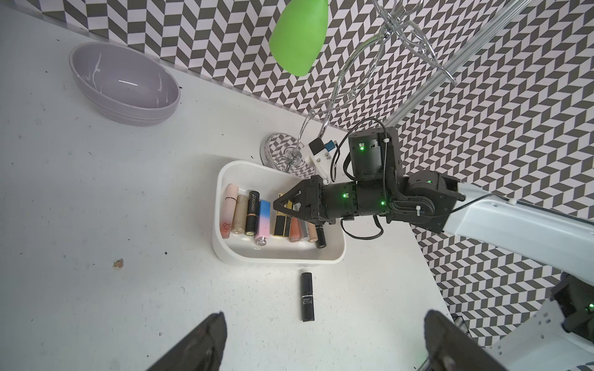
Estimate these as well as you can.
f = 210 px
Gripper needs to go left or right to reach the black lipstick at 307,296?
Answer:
left
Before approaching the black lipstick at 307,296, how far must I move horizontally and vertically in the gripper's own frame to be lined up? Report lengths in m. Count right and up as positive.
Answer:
(-0.014, -0.229)
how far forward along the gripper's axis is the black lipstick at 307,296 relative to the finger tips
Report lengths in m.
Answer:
0.199
